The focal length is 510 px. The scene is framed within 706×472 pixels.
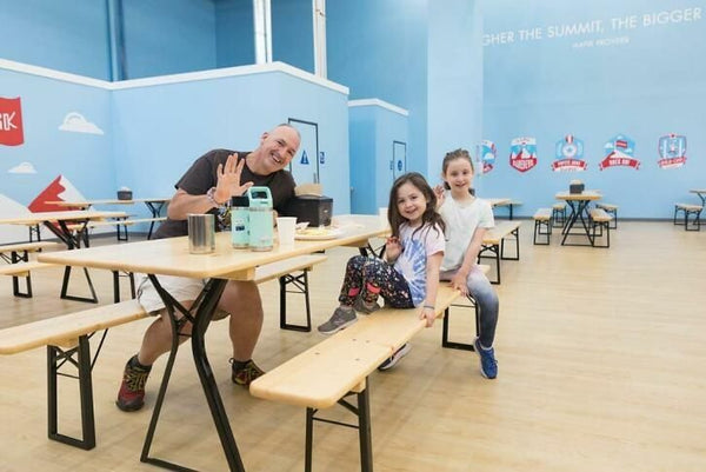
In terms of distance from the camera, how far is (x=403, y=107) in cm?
1165

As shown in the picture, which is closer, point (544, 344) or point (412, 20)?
point (544, 344)

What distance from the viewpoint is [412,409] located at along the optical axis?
7.20 feet

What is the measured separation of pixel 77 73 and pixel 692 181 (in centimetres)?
1173

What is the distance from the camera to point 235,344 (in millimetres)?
2377

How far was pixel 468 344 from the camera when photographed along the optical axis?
298 centimetres

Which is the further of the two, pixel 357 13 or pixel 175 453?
pixel 357 13

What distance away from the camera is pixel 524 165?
10.9 m

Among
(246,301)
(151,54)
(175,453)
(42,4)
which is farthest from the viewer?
(151,54)

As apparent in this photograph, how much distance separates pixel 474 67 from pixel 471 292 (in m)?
4.79

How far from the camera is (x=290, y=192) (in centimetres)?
244

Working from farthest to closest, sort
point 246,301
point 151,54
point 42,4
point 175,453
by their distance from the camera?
point 151,54, point 42,4, point 246,301, point 175,453

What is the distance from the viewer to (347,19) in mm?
11883

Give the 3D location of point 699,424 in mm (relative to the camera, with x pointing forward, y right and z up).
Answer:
(2012, 1357, -737)

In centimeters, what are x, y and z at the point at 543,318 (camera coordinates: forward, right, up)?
(353, 130, -57)

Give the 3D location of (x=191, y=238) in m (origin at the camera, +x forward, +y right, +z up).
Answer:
(1.62, -0.51, -0.01)

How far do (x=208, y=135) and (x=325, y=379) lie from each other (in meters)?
6.86

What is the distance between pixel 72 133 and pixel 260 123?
3225 mm

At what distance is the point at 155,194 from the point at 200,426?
279 inches

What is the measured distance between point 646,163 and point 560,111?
6.28ft

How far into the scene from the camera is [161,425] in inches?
81.0

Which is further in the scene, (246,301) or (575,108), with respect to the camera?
(575,108)

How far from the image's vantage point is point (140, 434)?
78.2 inches
